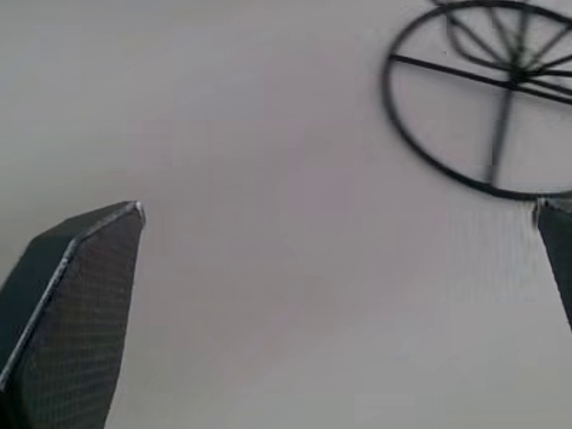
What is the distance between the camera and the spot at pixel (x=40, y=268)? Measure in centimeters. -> It's 7.0cm away.
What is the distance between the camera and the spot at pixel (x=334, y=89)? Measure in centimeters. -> It's 26.7cm away.
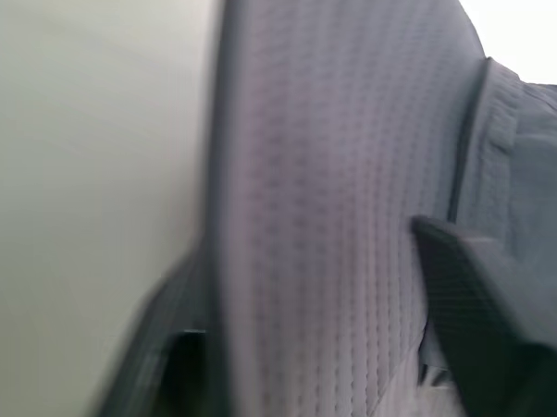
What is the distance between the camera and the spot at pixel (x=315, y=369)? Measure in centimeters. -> It's 8.2cm away.
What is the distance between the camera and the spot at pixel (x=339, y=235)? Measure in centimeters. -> It's 9.2cm away.
